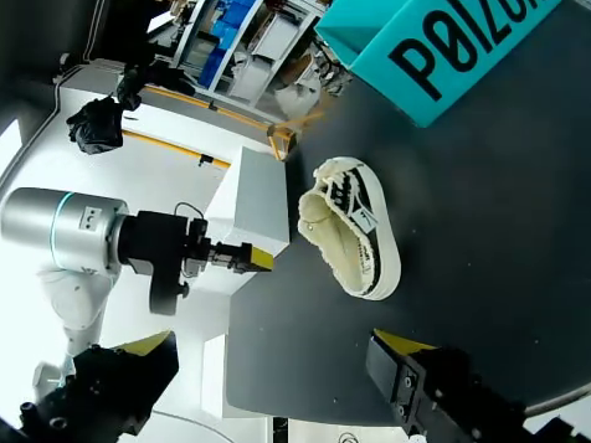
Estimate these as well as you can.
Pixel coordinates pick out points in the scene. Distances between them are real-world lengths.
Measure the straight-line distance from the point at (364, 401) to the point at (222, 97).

250.7 cm.

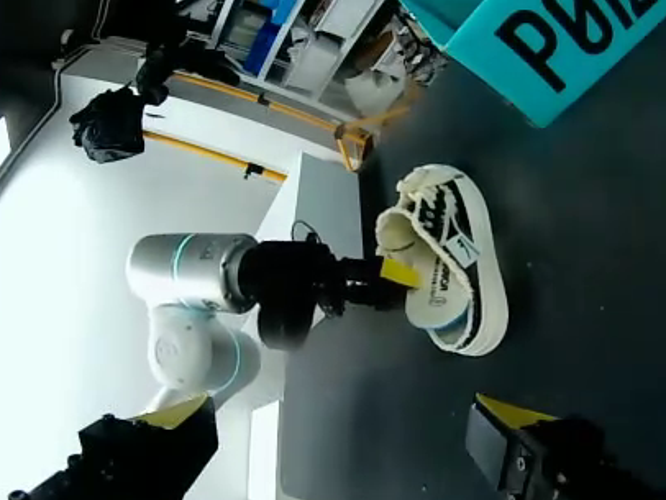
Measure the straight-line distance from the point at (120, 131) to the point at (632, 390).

176.6 cm.

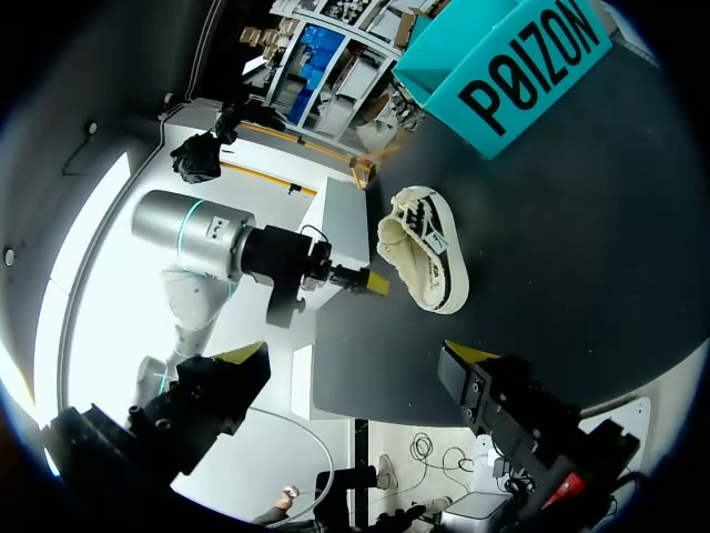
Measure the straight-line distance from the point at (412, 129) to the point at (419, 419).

202.2 cm.

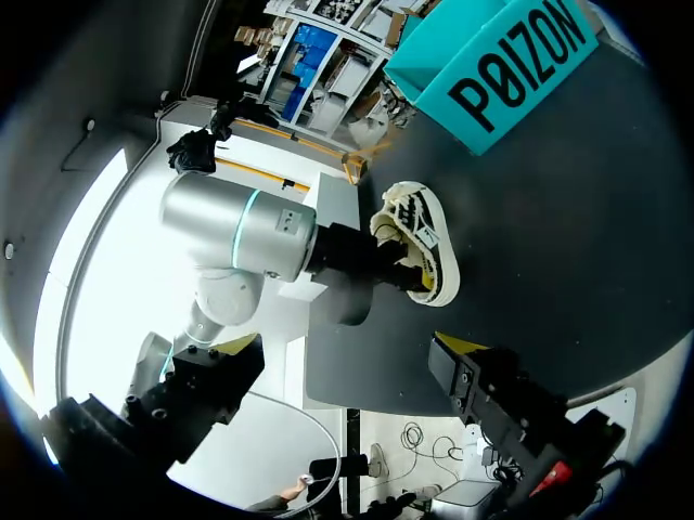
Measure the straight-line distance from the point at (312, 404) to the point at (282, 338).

61.7 cm.

